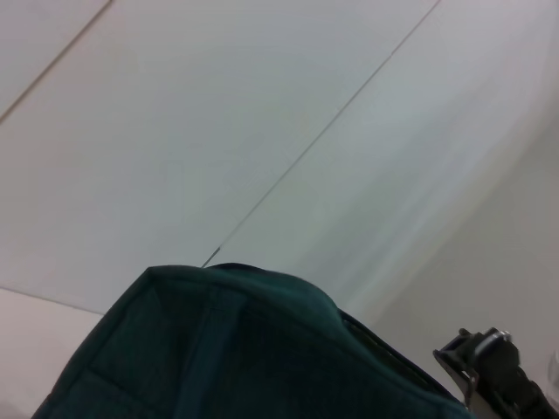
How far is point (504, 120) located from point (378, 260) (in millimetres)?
454

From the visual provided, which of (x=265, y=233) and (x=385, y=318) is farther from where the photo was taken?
(x=385, y=318)

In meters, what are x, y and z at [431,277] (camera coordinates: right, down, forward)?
(0.508, 0.210, 1.721)

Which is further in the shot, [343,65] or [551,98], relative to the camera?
[551,98]

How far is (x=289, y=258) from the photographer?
0.898 metres

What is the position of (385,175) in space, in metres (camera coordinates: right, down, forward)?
(0.204, -0.066, 0.976)

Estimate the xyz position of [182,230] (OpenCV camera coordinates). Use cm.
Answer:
(-10.9, 2.1, 62.9)

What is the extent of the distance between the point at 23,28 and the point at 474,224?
159.9cm

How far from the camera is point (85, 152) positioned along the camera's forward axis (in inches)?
18.14

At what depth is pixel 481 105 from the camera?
1.109 metres

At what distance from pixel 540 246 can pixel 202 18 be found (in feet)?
5.002

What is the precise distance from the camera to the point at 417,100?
86.8 centimetres

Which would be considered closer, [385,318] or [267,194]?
[267,194]

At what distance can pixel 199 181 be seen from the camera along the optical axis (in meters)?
0.594

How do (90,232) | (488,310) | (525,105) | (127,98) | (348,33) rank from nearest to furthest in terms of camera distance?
1. (127,98)
2. (90,232)
3. (348,33)
4. (525,105)
5. (488,310)

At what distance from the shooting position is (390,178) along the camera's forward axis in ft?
3.281

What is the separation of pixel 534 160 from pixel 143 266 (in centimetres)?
149.2

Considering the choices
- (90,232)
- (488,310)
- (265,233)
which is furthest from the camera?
(488,310)

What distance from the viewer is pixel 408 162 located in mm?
1015

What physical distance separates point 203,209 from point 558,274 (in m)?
1.400

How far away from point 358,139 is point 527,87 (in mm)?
668

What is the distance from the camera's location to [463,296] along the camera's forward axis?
1688 mm

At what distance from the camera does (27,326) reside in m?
0.483
